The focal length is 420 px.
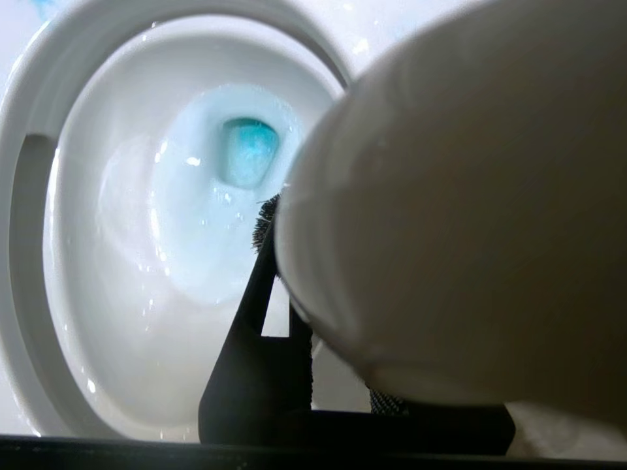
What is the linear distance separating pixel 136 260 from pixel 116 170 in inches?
3.62

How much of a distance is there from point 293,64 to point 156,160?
17.5cm

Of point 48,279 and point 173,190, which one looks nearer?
point 48,279

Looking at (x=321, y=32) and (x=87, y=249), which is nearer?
(x=321, y=32)

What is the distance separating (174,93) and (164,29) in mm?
69

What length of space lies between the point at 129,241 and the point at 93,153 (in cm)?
9.3

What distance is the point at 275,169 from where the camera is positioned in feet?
1.512

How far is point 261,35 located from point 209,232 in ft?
0.687

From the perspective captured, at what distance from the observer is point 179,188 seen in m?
0.448

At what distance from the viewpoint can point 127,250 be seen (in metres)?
0.419

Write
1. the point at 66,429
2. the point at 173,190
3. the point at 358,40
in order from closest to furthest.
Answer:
the point at 358,40 → the point at 66,429 → the point at 173,190

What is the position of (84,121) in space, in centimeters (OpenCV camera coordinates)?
(-20.2, -10.1, 36.2)

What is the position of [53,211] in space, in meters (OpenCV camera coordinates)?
(-0.228, -0.021, 0.358)

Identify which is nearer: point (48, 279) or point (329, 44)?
point (329, 44)

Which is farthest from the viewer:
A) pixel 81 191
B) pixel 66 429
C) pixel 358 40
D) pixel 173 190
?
pixel 173 190

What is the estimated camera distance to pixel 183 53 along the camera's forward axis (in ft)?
1.205

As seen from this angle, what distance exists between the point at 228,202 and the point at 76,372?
22.3 centimetres

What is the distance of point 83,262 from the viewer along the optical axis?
1.257 ft

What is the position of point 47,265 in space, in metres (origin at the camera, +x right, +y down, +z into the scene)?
(-0.230, 0.026, 0.352)

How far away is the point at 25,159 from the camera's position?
320 millimetres

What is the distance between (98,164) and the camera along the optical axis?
1.276 feet

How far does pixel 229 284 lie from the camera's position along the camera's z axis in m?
0.436

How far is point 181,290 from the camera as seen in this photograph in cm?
43.5
